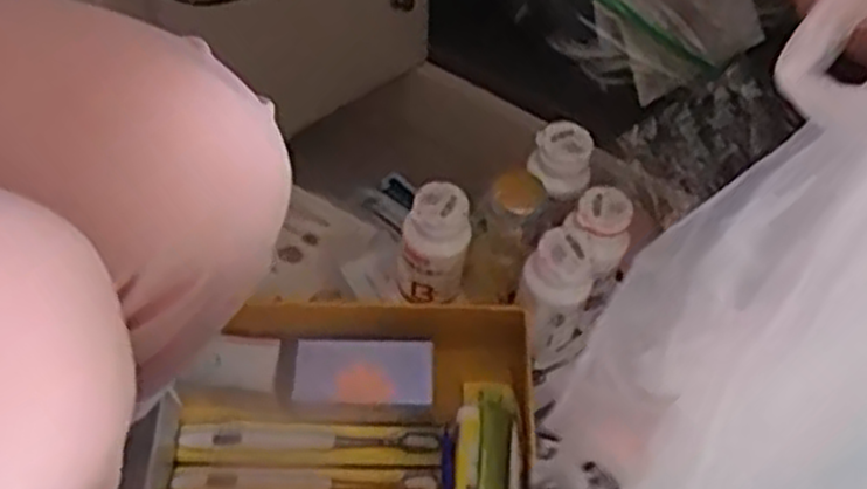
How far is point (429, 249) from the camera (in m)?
0.672
